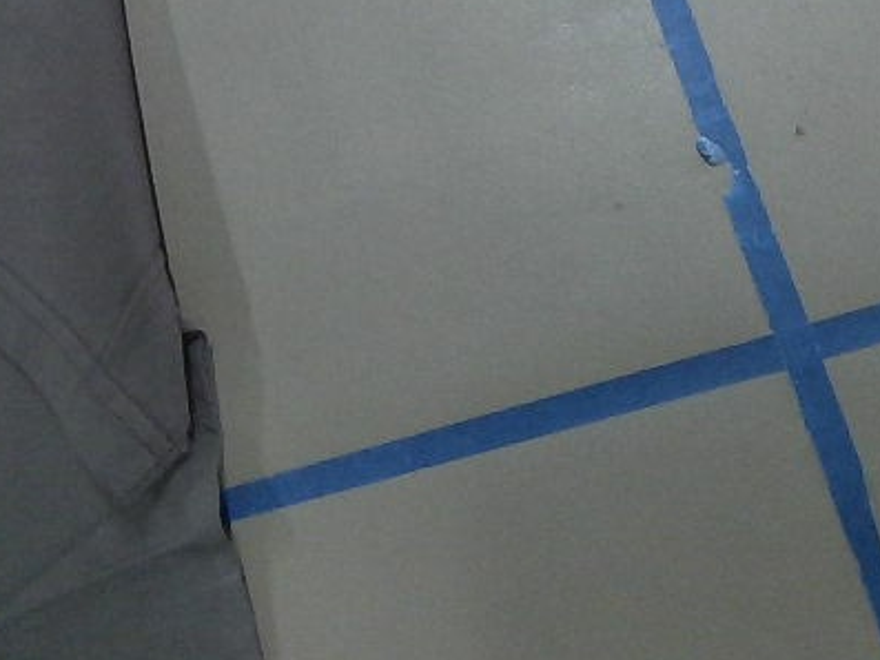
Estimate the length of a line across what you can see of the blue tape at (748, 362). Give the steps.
True span ≈ 16.0 cm
Edges: (228, 504), (777, 353)
Span in the image = √((777 - 228)² + (504 - 353)²) = 569 px
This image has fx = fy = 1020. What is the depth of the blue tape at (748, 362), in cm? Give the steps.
Depth = focal length · true span / span in the image = 1020 · 16.0 / 569 = 28.7 cm
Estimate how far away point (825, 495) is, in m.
0.263
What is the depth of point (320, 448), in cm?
29.7
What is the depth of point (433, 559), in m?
0.282
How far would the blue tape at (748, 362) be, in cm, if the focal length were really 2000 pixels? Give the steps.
Depth = focal length · true span / span in the image = 2000 · 16.0 / 569 = 56.2 cm
